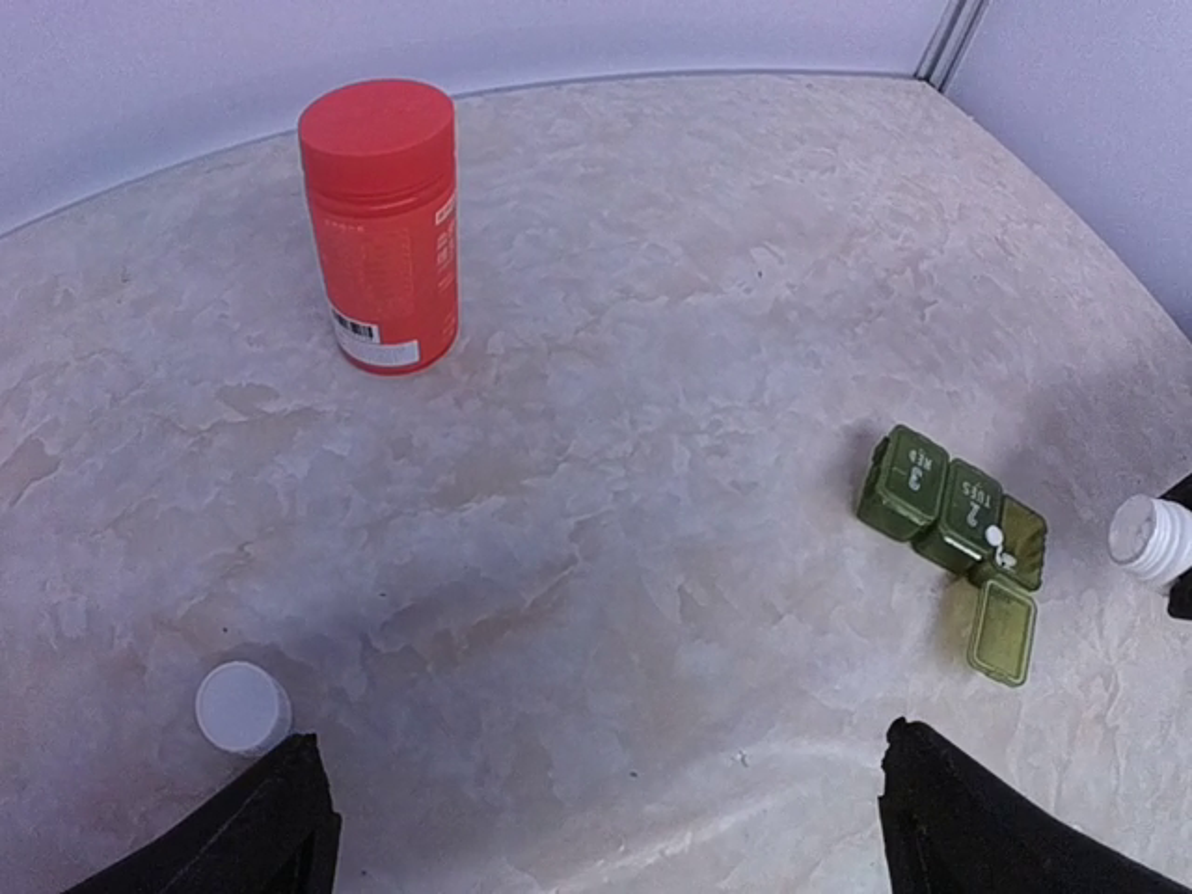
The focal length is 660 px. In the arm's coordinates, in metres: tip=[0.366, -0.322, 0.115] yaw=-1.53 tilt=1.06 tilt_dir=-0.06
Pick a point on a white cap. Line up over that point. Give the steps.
White cap: pixel (243, 706)
Going straight down, the gripper lands at: (548, 807)
Error right in the image ~ -0.096 m
Error up in the image ~ 0.022 m
Image right, in the arm's axes = (cos(yaw), sin(yaw)) = (cos(-1.53), sin(-1.53)) = (0.041, -0.999)
Image up, in the arm's axes = (-sin(yaw), cos(yaw)) = (0.999, 0.041)
Move = error right * image right + error up * image up = -0.096 * (0.041, -0.999) + 0.022 * (0.999, 0.041) = (0.018, 0.097) m
Target = tip + move = (0.366, -0.322) + (0.018, 0.097) = (0.384, -0.225) m
Distance to move = sqrt(0.018**2 + 0.097**2) = 0.099 m
Already lined up (within 0.02 m)? 0.099 >= 0.02, so no
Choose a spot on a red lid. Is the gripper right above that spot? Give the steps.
Red lid: pixel (379, 138)
Going straight down, the gripper lands at: (548, 807)
Error right in the image ~ -0.065 m
Error up in the image ~ 0.166 m
Image right, in the arm's axes = (cos(yaw), sin(yaw)) = (cos(-1.53), sin(-1.53)) = (0.041, -0.999)
Image up, in the arm's axes = (-sin(yaw), cos(yaw)) = (0.999, 0.041)
Move = error right * image right + error up * image up = -0.065 * (0.041, -0.999) + 0.166 * (0.999, 0.041) = (0.163, 0.072) m
Target = tip + move = (0.366, -0.322) + (0.163, 0.072) = (0.529, -0.250) m
Distance to move = sqrt(0.163**2 + 0.072**2) = 0.178 m
Lined up (within 0.02 m)? 0.178 >= 0.02, so no
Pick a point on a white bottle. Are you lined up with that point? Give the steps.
White bottle: pixel (1148, 529)
Going straight down, the gripper lands at: (548, 807)
Error right in the image ~ 0.192 m
Error up in the image ~ 0.057 m
Image right, in the arm's axes = (cos(yaw), sin(yaw)) = (cos(-1.53), sin(-1.53)) = (0.041, -0.999)
Image up, in the arm's axes = (-sin(yaw), cos(yaw)) = (0.999, 0.041)
Move = error right * image right + error up * image up = 0.192 * (0.041, -0.999) + 0.057 * (0.999, 0.041) = (0.065, -0.189) m
Target = tip + move = (0.366, -0.322) + (0.065, -0.189) = (0.431, -0.511) m
Distance to move = sqrt(0.065**2 + (-0.189)**2) = 0.200 m
Lined up (within 0.02 m)? 0.200 >= 0.02, so no
